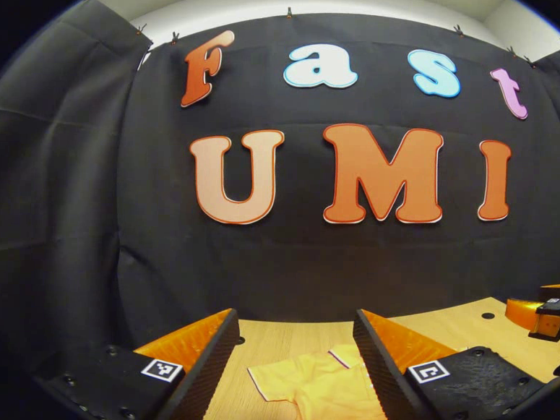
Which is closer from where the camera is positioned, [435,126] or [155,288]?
[435,126]

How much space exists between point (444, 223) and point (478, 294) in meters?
0.441

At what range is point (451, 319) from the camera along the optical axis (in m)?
0.559

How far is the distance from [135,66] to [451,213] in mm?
1365

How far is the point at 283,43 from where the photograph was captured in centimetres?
61.2

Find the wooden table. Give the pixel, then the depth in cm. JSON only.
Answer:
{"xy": [267, 342], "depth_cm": 59.6}

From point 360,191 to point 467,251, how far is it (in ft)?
1.544

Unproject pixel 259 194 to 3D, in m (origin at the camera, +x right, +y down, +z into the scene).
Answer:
(-0.060, -0.049, 0.660)

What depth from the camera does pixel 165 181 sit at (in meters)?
0.686

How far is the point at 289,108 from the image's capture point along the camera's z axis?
0.628 meters

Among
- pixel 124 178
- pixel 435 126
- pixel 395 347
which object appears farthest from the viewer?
pixel 124 178

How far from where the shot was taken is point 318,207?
25.54 inches

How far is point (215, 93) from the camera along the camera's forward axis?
2.123ft

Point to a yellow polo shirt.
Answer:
(326, 400)

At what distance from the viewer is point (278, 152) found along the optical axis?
643 millimetres

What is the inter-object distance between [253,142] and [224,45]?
1.595 feet

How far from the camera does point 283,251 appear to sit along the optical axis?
2.229 feet

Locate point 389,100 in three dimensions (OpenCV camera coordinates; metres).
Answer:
(0.332, -0.391, 0.582)

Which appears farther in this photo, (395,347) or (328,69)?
(328,69)
